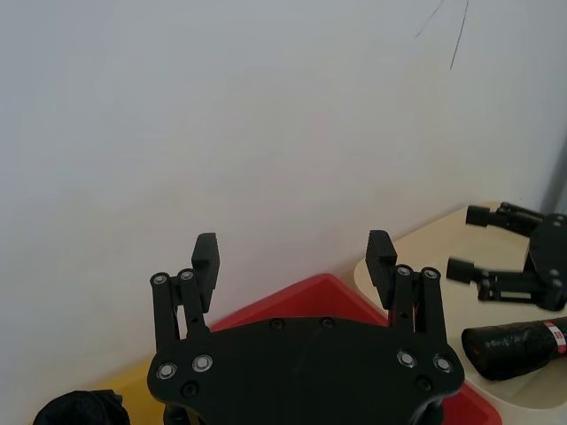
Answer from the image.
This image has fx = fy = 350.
how far away is the spot at pixel <531, 126> from the camera in this shot
Give it in cm. Round it. Don't use digits. sixty-one centimetres
Range to the spot at pixel <319, 207> in cm? Round it. Don't use digits. forty-three centimetres
Depth of the spot at pixel <294, 132> from the viewer in cm? Round it. Don't use digits. thirty-six centimetres
the spot at pixel <491, 199> further than 150 centimetres from cam
Yes or no? no
How far into the scene is the spot at pixel <139, 111>, counting from the camera in cm? Round it. Don't use digits. twenty-seven centimetres
